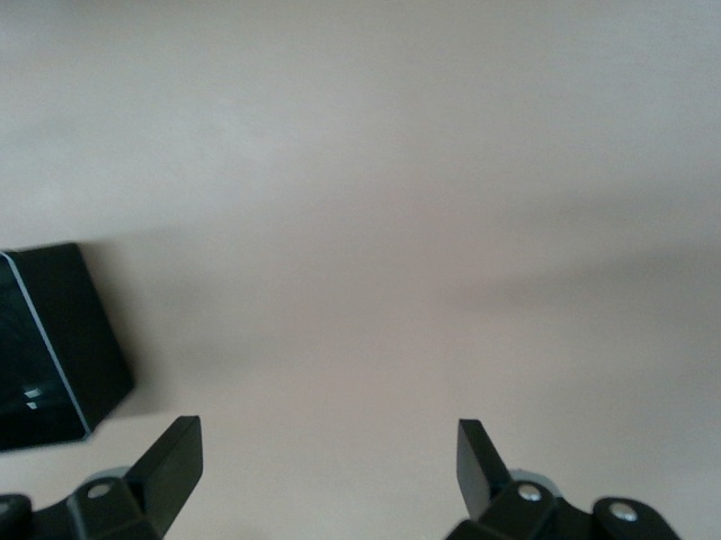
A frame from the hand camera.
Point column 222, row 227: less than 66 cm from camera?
Yes

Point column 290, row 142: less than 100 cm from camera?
Yes

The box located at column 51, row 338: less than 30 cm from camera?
No

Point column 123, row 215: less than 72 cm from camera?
Yes

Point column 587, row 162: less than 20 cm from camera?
No

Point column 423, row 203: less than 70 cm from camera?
Yes

